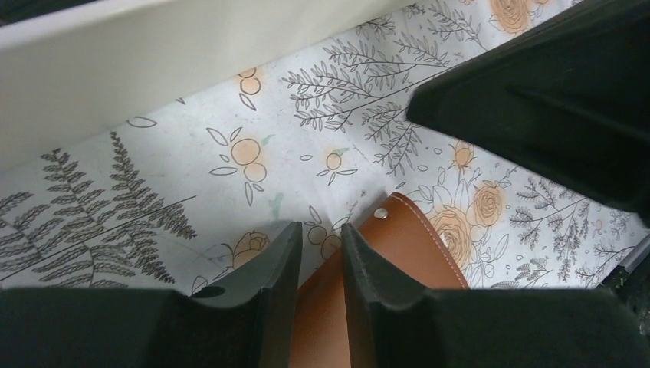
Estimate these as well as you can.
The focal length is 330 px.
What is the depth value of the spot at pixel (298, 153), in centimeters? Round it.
Around 15 cm.
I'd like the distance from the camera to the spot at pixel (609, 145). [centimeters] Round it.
Somewhere near 11 cm.
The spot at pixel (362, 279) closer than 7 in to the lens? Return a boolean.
true
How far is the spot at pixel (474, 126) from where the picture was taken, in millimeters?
I'd say 122 mm.
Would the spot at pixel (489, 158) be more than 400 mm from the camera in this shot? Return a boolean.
false
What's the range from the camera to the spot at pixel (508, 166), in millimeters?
Roughly 220 mm from the viewpoint.
